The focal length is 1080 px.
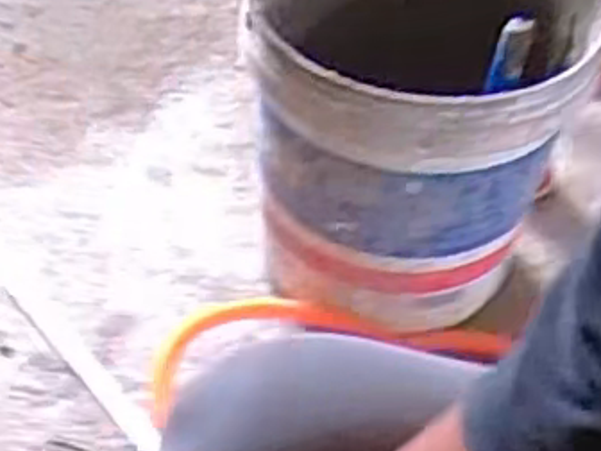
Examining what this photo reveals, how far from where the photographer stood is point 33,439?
0.960 m

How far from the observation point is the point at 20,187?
1195 millimetres

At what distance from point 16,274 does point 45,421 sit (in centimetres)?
19.2

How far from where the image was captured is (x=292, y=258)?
1029 millimetres

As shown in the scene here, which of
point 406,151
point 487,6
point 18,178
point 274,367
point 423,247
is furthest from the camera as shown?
point 18,178

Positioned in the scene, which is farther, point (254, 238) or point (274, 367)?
point (254, 238)

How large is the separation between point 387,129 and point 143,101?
54.3 cm

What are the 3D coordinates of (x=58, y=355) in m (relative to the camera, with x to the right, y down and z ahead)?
(-0.237, 0.127, 1.034)

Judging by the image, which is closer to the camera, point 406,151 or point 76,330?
point 406,151

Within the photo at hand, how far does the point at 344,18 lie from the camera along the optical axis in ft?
3.379

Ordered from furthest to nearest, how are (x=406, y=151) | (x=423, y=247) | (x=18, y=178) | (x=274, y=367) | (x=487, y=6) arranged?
1. (x=18, y=178)
2. (x=487, y=6)
3. (x=423, y=247)
4. (x=406, y=151)
5. (x=274, y=367)

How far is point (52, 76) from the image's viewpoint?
132.9 centimetres

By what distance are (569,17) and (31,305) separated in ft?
1.896

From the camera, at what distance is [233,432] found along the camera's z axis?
1.487ft

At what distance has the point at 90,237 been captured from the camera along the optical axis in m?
1.139

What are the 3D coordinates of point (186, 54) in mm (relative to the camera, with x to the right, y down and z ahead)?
(-147, -220, 1380)

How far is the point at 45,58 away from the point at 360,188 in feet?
1.951

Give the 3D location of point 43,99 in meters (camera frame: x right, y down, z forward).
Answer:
(-0.315, -0.156, 1.298)

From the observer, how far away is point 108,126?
1277 mm

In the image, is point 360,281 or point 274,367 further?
point 360,281

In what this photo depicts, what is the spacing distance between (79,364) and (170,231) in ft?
0.633

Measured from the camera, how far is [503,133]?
85.6 cm

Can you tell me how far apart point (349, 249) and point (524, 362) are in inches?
25.28
